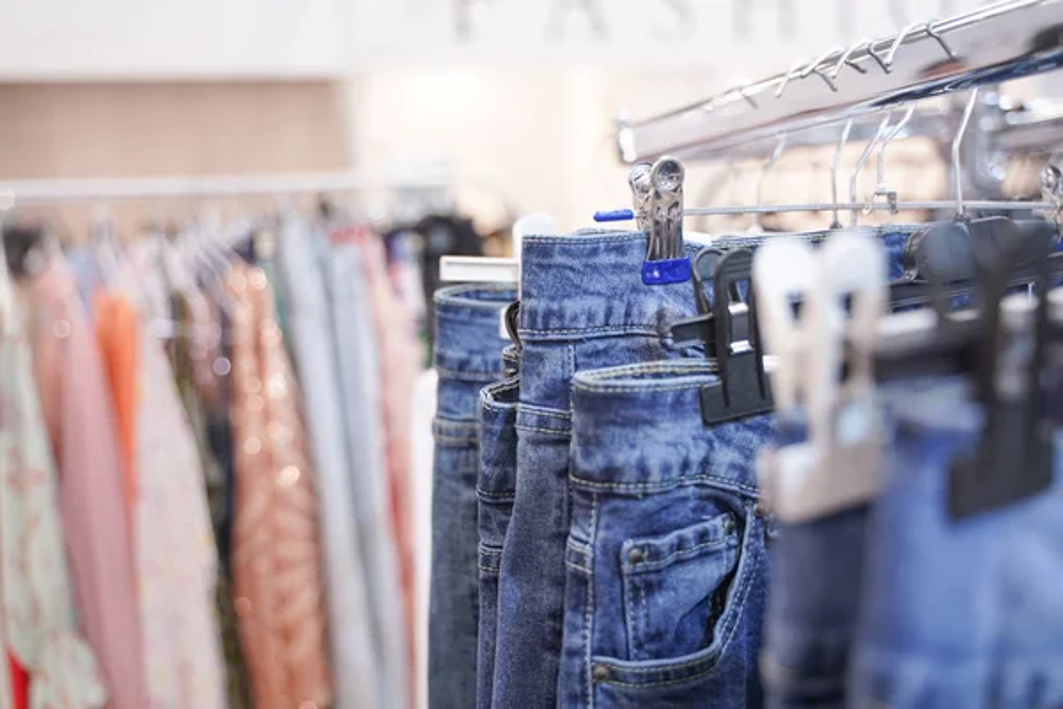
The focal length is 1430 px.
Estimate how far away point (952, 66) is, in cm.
48.4
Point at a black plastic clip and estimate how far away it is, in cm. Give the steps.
Position in the image: (1012, 405)
Edges: (998, 507), (1019, 252)
Size in pixels = sqrt((1019 - 998)**2 + (507 - 252)**2) = 256 px
Real size ~ 6.6 cm
Depth = focal length * real size / size in pixels = 1430 * 6.6 / 256 = 36.9 cm
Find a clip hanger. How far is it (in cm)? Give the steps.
Position in the image: (819, 373)
Edges: (822, 514), (830, 238)
Size in pixels = sqrt((830 - 822)**2 + (514 - 238)**2) = 276 px
Real size ~ 7.2 cm
Depth = focal length * real size / size in pixels = 1430 * 7.2 / 276 = 37.3 cm
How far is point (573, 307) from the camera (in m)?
0.52
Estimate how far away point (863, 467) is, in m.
0.38
